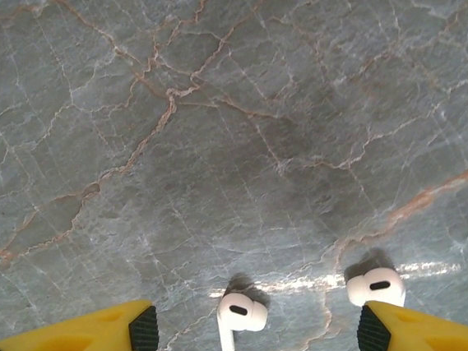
Would the hand remain short of the white stemmed plastic earbud at (239, 314) following a 1 cm forward move along its axis? Return a boolean. -> true
Sideways distance, fingertips to the white stemmed plastic earbud at (239, 314)? Tell me briefly. -> 0.8 cm left, roughly.
